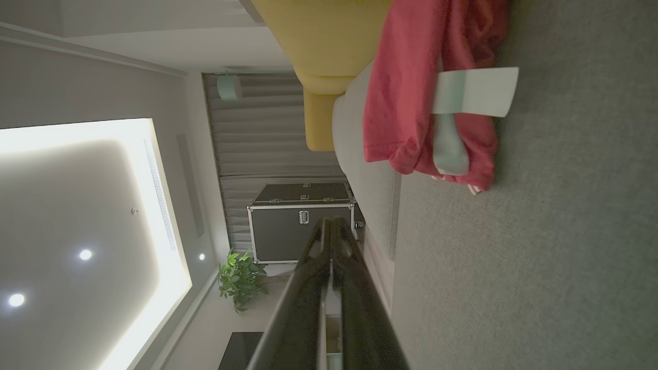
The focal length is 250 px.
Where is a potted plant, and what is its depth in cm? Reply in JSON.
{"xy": [241, 280], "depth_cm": 336.6}
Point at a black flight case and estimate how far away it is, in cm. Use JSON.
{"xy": [300, 221], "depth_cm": 283.2}
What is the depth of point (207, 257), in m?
4.042
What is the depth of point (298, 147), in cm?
365.7
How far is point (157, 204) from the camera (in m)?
2.991
